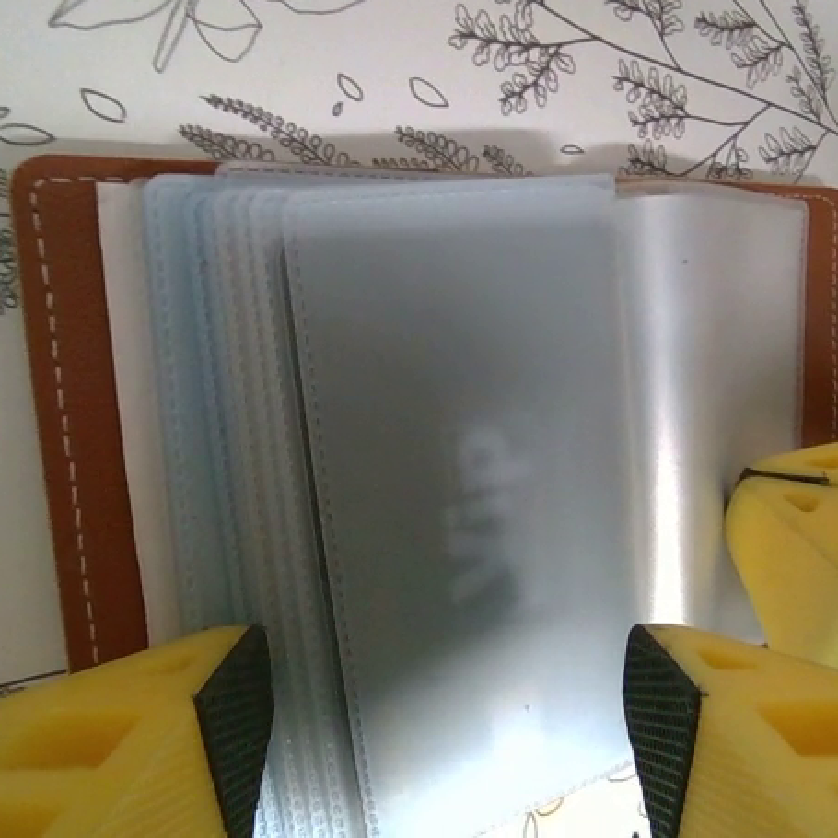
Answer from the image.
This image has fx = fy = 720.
The grey credit card @ (466, 509) — how far ahead of the fingertips along the approach axis? Approx. 17 millimeters.
lateral/vertical alignment correction for the grey credit card @ (466, 509) 3 millimeters right, 12 millimeters up.
